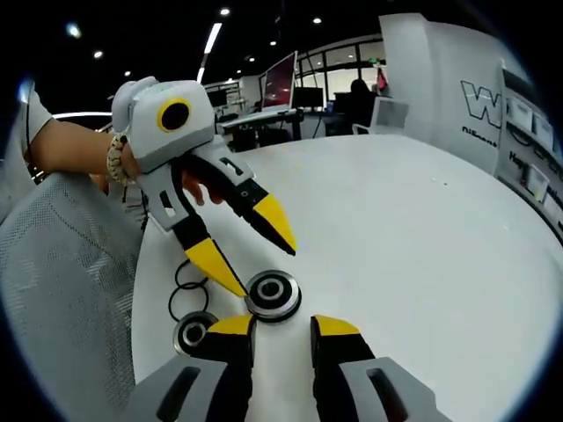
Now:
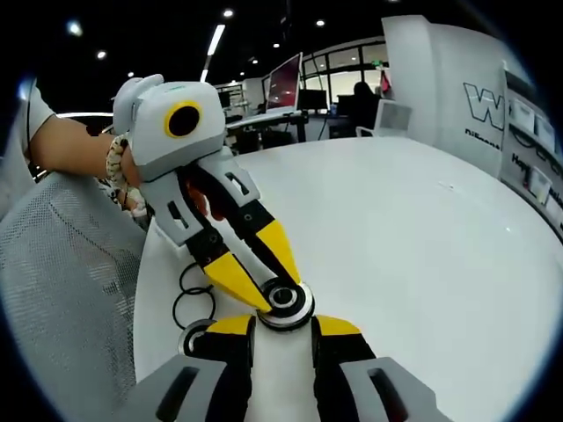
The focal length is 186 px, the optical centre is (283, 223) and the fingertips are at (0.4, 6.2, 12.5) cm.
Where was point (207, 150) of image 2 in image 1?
[199, 141]
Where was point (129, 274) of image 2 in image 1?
[128, 273]
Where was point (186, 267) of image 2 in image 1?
[181, 263]
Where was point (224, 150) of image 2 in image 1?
[216, 139]
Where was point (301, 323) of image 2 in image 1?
[289, 314]
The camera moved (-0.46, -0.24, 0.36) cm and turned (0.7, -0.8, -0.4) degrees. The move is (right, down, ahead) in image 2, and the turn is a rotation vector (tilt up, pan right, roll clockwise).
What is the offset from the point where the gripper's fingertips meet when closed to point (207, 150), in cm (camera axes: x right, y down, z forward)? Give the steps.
In image 1: (199, 141)
Lens distortion: too large to triangulate
Depth by eye ≈ 13.3 cm
Right of the camera ≈ -6.2 cm
Down from the camera ≈ -5.9 cm
From the fingertips = (right, down, depth) - fingertips = (-6.2, -5.9, 13.3) - (0.4, 6.2, 12.5) = (-6.6, -12.1, 0.8) cm
Would closing now pinch that exact spot? no
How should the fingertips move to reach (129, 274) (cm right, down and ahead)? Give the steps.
In image 1: (128, 273)
Lens distortion: too large to triangulate
Depth by eye ≈ 17.6 cm
Right of the camera ≈ -20.2 cm
Down from the camera ≈ 6.7 cm
From the fingertips = (right, down, depth) - fingertips = (-20.2, 6.7, 17.6) - (0.4, 6.2, 12.5) = (-20.6, 0.5, 5.1) cm
Would closing now pinch that exact spot? no
